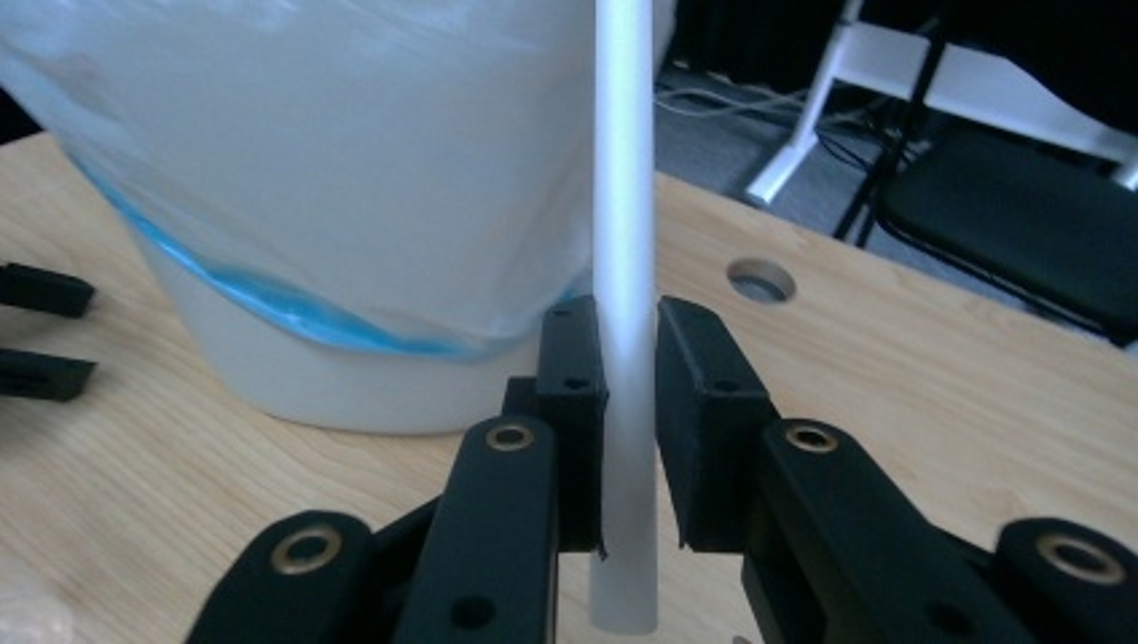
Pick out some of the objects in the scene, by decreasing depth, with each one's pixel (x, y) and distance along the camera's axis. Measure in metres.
1. black chair: [1050, 232]; 0.803 m
2. clear plastic bag: [398, 178]; 0.165 m

